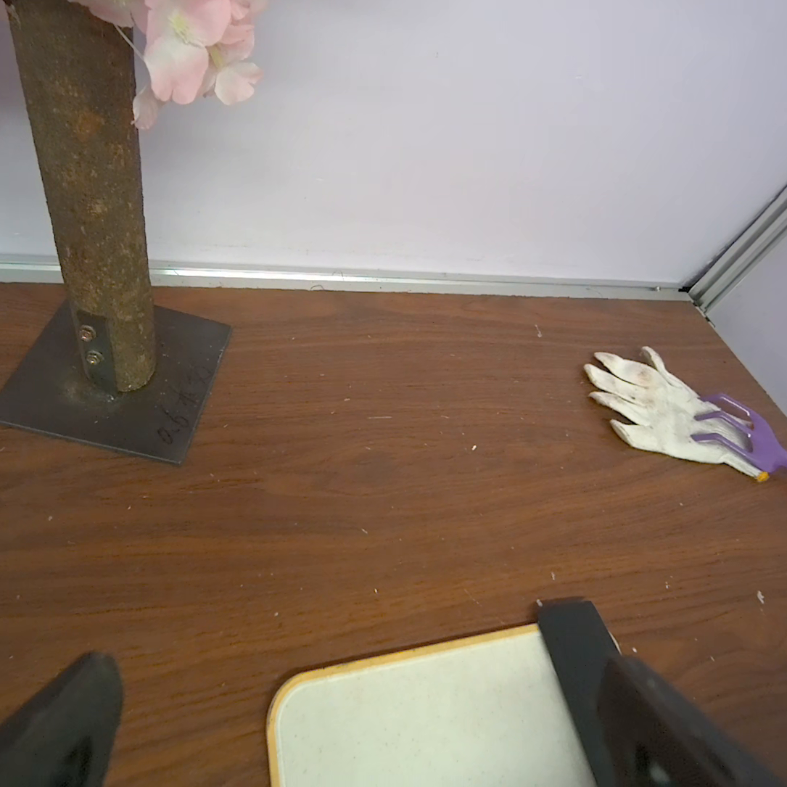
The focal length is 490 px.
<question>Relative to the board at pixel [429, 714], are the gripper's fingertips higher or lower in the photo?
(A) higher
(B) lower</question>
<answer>A</answer>
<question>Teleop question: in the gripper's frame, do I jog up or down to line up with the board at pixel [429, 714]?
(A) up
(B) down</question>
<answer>B</answer>
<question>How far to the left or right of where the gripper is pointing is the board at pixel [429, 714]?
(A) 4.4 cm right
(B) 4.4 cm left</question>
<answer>A</answer>
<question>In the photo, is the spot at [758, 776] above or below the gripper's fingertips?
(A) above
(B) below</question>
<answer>B</answer>
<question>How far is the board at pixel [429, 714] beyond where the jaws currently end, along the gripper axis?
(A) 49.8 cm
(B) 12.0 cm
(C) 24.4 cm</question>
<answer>B</answer>
